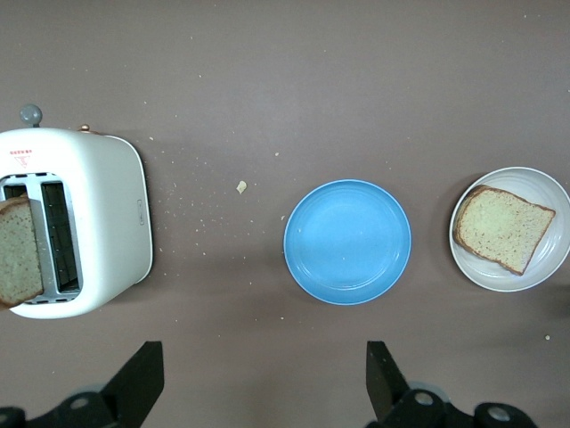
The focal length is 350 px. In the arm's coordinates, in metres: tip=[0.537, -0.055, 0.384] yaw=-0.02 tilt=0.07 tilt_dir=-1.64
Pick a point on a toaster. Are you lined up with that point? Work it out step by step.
Toaster: at (82, 177)
Spot straight below the gripper: (282, 219)
Error right in the picture ≈ -0.220 m
Error up in the picture ≈ 0.077 m
Picture right, in the arm's axes = (cos(yaw), sin(yaw)) = (cos(-0.02), sin(-0.02)) = (1.000, -0.020)
Picture up, in the arm's axes = (-sin(yaw), cos(yaw)) = (0.020, 1.000)
Move = error right × picture right + error up × picture up = -0.220 × (1.000, -0.020) + 0.077 × (0.020, 1.000) = (-0.218, 0.081) m
Goal = tip + move = (0.537, -0.055) + (-0.218, 0.081) = (0.319, 0.026) m
Length of the move = √((-0.218)² + 0.081²) = 0.233 m
Lined up (within 0.02 m)? 0.233 ≥ 0.02, so no
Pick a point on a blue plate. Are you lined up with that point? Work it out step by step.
Blue plate: at (347, 242)
Spot straight below the gripper: (282, 219)
Error right in the picture ≈ 0.104 m
Error up in the picture ≈ -0.041 m
Picture right, in the arm's axes = (cos(yaw), sin(yaw)) = (cos(-0.02), sin(-0.02)) = (1.000, -0.020)
Picture up, in the arm's axes = (-sin(yaw), cos(yaw)) = (0.020, 1.000)
Move = error right × picture right + error up × picture up = 0.104 × (1.000, -0.020) + (-0.041) × (0.020, 1.000) = (0.103, -0.043) m
Goal = tip + move = (0.537, -0.055) + (0.103, -0.043) = (0.640, -0.098) m
Length of the move = √(0.103² + (-0.043)²) = 0.112 m
Lined up (within 0.02 m)? 0.112 ≥ 0.02, so no
